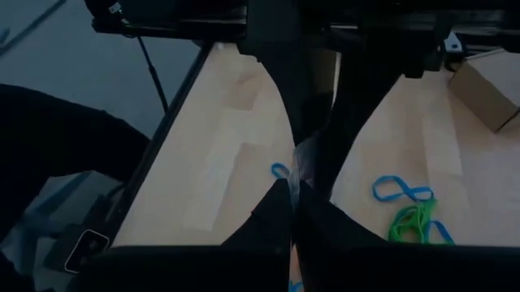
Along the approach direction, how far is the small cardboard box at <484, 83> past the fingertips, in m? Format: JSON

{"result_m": 0.276}

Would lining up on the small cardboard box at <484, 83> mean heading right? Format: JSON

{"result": true}

